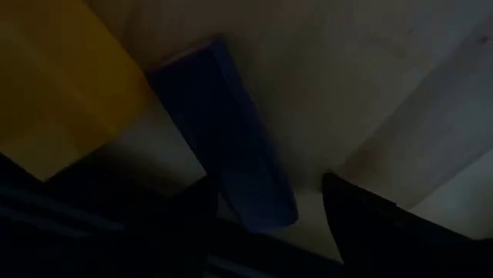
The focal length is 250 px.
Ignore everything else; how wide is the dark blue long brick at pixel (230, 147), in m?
0.024 m
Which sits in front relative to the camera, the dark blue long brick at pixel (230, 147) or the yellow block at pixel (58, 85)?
The yellow block
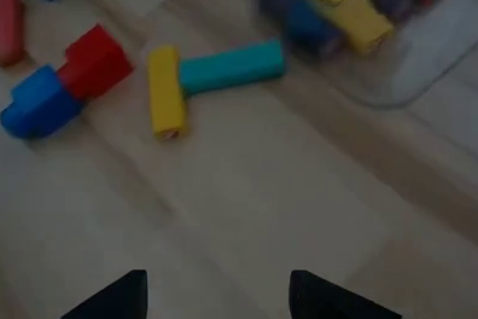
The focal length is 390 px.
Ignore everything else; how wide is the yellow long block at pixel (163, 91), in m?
0.025 m
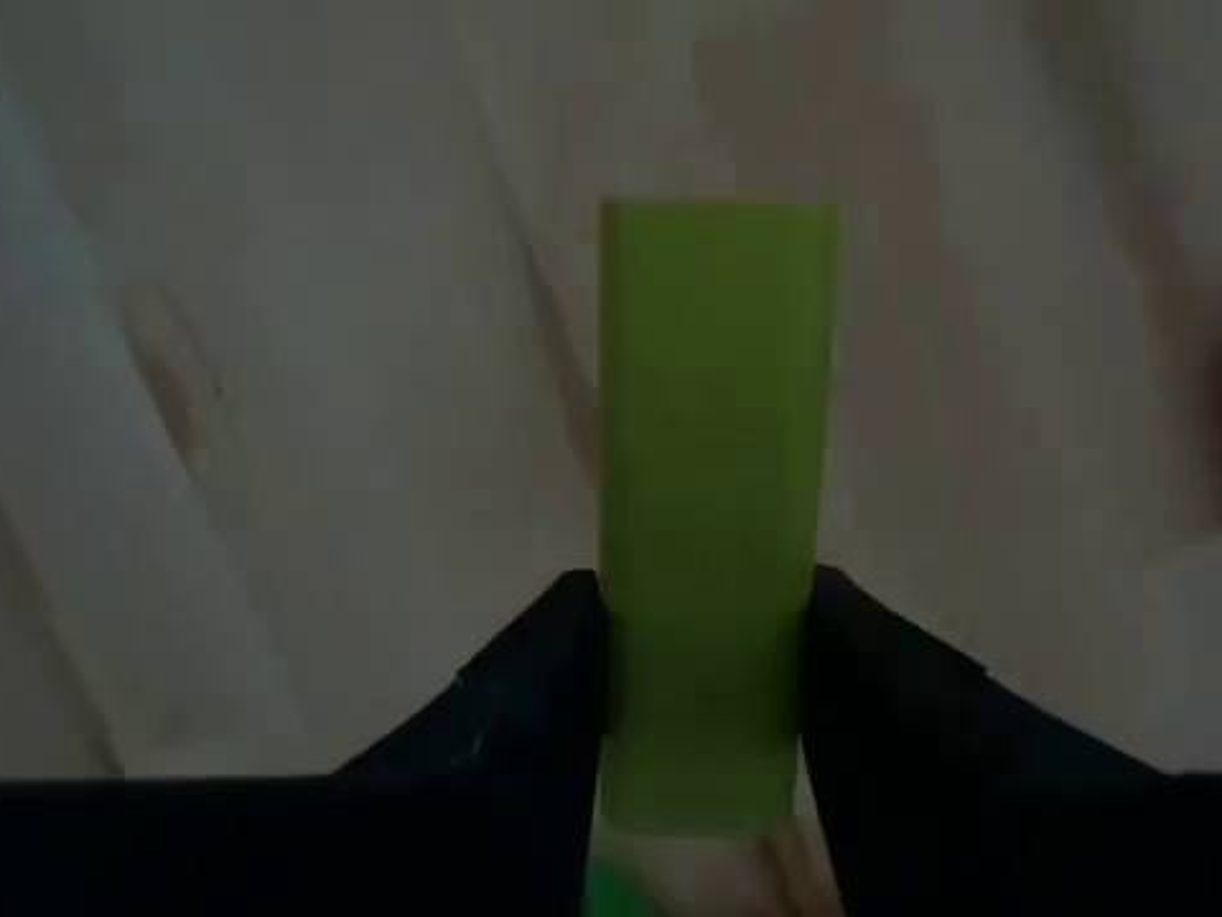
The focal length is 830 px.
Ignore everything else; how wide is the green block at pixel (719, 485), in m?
0.024 m
